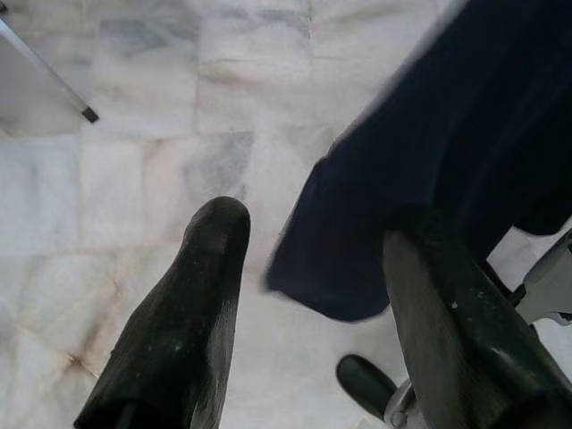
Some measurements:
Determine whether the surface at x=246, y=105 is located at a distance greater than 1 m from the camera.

no

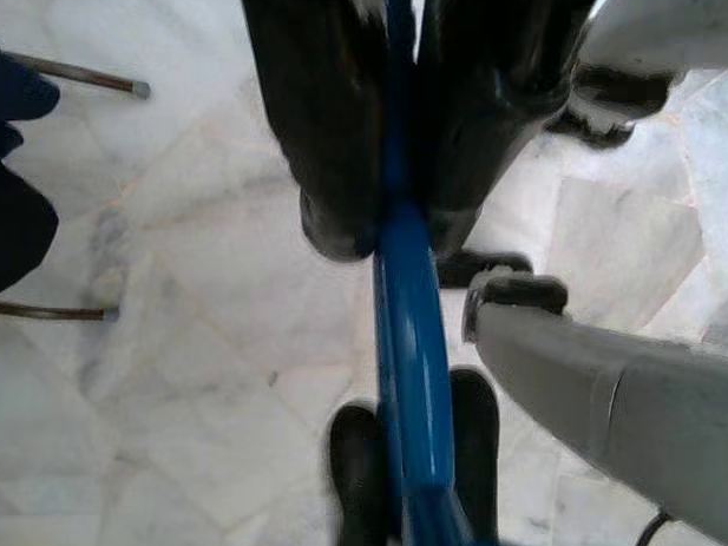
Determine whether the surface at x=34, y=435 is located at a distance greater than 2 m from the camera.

no

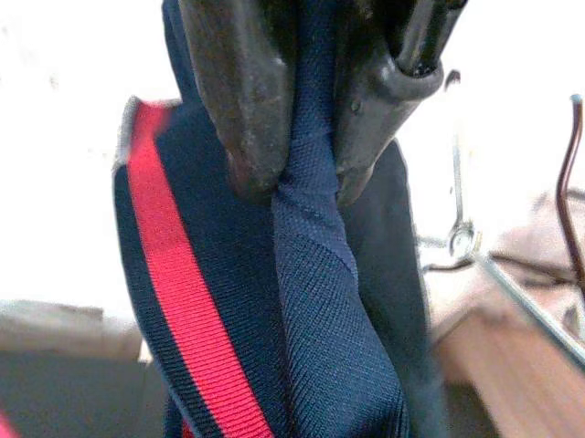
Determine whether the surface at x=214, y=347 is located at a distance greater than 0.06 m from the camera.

yes

